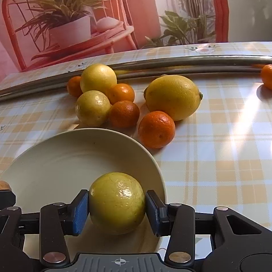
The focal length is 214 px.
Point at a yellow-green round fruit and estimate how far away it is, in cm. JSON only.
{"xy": [116, 202], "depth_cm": 12.5}
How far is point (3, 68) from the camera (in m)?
0.619
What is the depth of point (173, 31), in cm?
75.5
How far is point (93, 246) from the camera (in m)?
0.168
